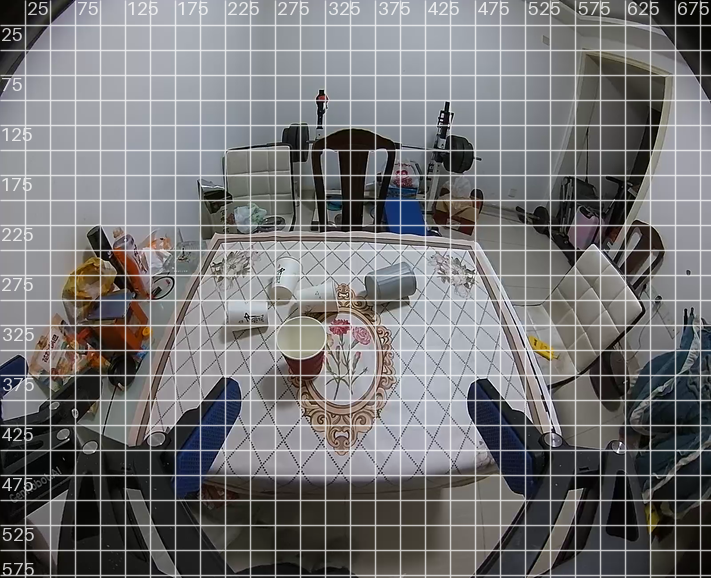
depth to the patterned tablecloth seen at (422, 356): 57.5cm
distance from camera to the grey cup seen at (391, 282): 62.4cm
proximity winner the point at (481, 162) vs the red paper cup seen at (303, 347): The red paper cup seen at (303, 347)
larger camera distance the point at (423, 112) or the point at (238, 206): The point at (423, 112)
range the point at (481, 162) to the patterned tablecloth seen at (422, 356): 254.0cm
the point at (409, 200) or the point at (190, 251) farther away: The point at (409, 200)
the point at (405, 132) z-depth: 207.4cm
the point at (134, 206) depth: 66.9cm
